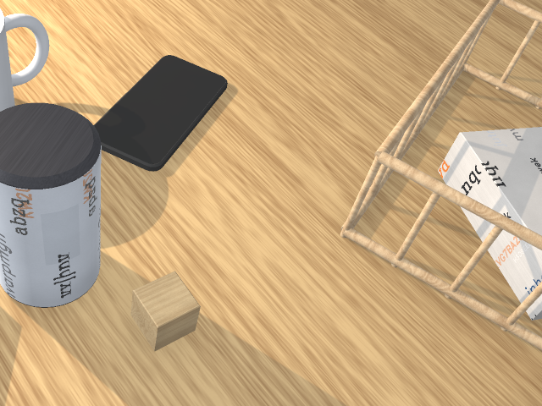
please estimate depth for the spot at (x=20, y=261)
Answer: 36.4 centimeters.
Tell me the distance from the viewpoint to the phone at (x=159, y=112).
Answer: 53.9 centimeters.
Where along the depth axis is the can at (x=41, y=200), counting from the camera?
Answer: 32.6 centimeters.
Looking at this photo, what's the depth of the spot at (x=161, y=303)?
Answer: 38.9 centimeters.
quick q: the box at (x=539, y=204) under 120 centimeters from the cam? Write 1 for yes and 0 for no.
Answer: 1
